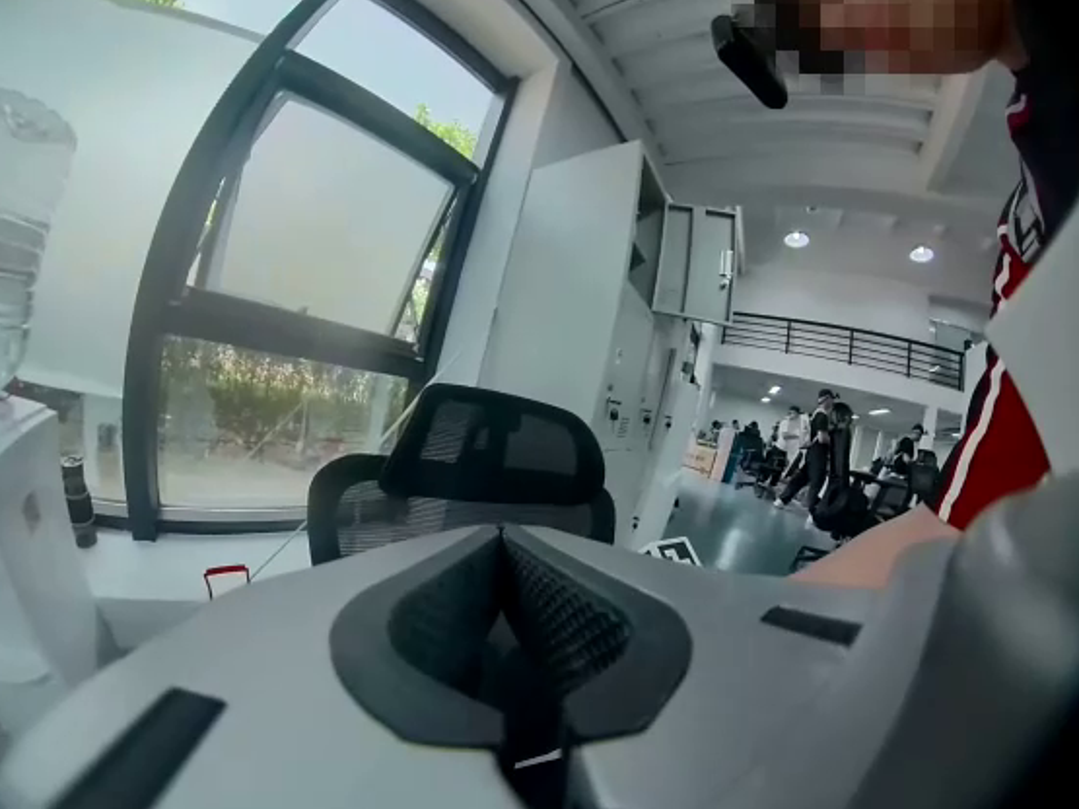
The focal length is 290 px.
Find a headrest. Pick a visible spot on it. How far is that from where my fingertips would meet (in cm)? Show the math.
Where the fingertips would meet: pixel (521, 515), depth ≈ 11.0 cm
Headrest: pixel (471, 444), depth ≈ 44.1 cm
Forward = object depth − fingertip depth = 44.1 − 11.0 = 33.1 cm
Right of the fingertips ≈ -5.4 cm
Down from the fingertips ≈ 4.4 cm
Distance = √(forward² + right² + down²) = √(33.1² + (-5.4)² + 4.4²) = 33.8 cm
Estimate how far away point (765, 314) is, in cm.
531.6
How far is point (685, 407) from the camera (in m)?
1.514
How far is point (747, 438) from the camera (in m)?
4.216
